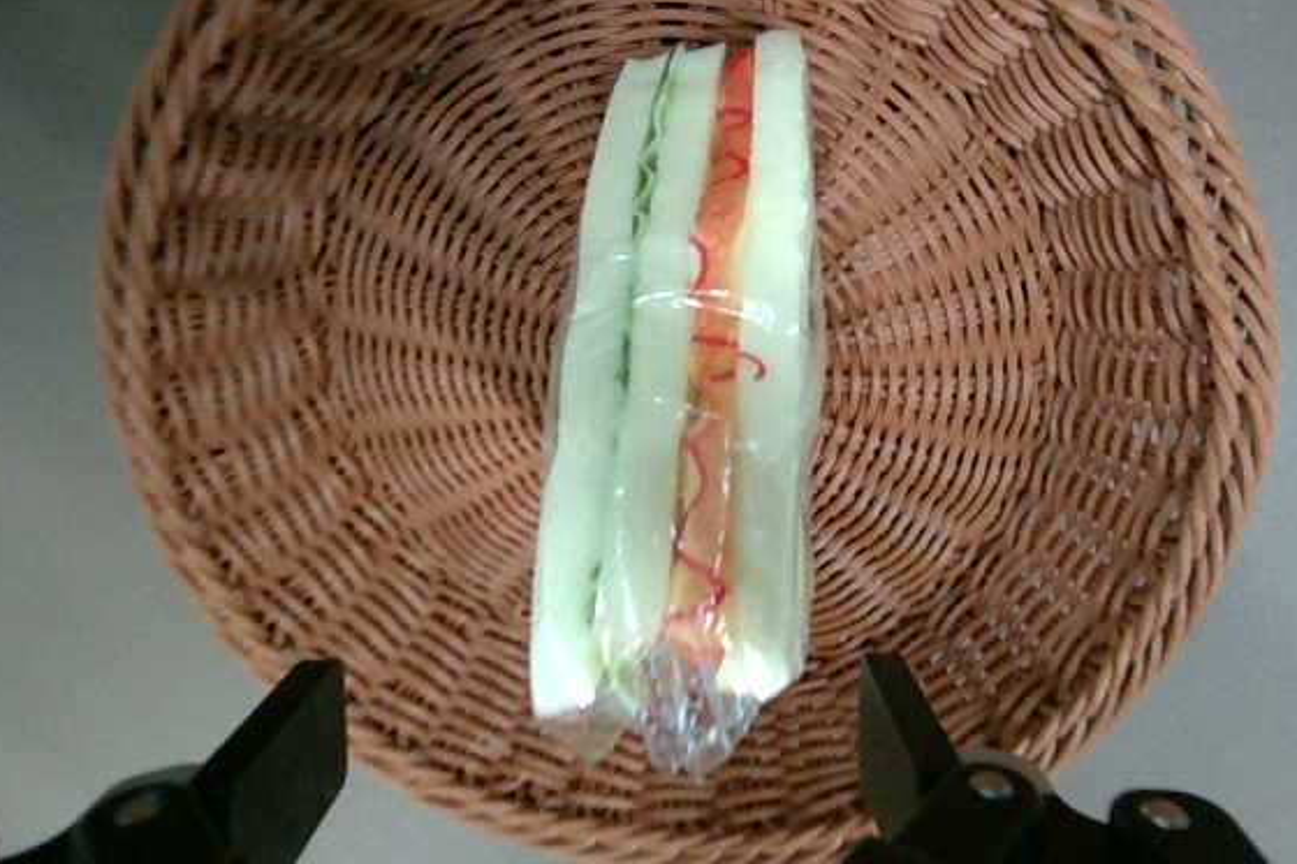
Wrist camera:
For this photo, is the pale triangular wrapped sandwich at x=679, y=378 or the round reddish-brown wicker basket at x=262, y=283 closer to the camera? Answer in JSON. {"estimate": "pale triangular wrapped sandwich"}
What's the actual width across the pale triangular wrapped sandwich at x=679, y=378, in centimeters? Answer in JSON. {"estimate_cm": 5.3}
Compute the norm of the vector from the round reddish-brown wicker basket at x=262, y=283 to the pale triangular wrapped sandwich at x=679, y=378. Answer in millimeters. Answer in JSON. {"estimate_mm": 147}
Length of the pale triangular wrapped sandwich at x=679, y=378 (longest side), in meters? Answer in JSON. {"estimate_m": 0.156}
